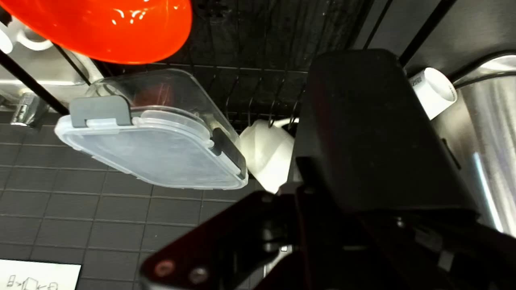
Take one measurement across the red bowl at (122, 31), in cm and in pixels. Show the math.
Physical size: about 12.3 cm
Opposite edges: (35, 32), (189, 32)
Size in pixels = 189 - 35 = 154 px
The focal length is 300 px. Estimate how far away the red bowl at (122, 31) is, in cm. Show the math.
Depth = focal length * physical size / size in pixels = 300 * 12.3 / 154 = 24.0 cm
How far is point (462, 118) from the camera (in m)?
0.40
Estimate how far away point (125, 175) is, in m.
0.57
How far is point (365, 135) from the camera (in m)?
0.12
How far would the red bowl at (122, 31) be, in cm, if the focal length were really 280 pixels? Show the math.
Depth = focal length * physical size / size in pixels = 280 * 12.3 / 154 = 22.4 cm
